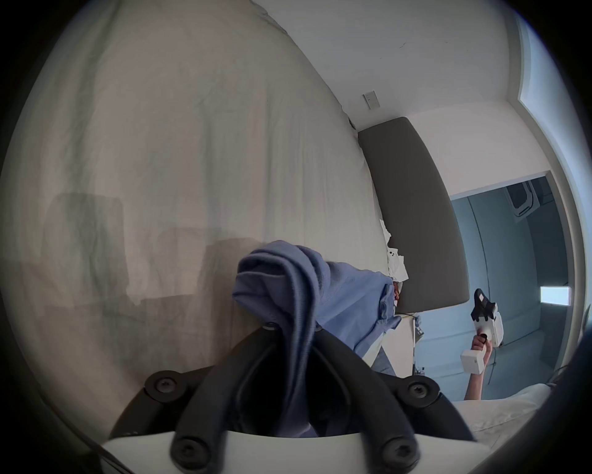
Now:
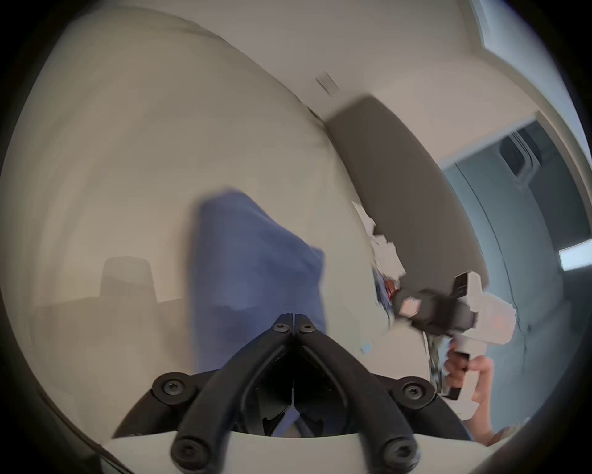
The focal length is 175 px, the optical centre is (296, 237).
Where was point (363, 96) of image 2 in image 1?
[398, 116]
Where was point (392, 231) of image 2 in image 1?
[403, 246]
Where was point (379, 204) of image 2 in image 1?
[396, 221]
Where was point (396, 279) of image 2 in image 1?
[400, 282]
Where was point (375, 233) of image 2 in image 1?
[390, 245]
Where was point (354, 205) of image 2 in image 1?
[378, 218]
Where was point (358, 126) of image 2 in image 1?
[388, 144]
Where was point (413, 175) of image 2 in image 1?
[428, 202]
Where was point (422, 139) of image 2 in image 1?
[442, 171]
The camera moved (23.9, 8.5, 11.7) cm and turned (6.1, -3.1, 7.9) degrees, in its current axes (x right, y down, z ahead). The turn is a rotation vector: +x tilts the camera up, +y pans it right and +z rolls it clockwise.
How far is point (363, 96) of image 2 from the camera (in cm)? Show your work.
Same point in image 1: (398, 116)
Lens distortion: too large to triangulate
Depth by eye ≈ 104.3 cm
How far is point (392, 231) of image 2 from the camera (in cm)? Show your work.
Same point in image 1: (403, 246)
Lens distortion: too large to triangulate
Depth by eye ≈ 79.6 cm
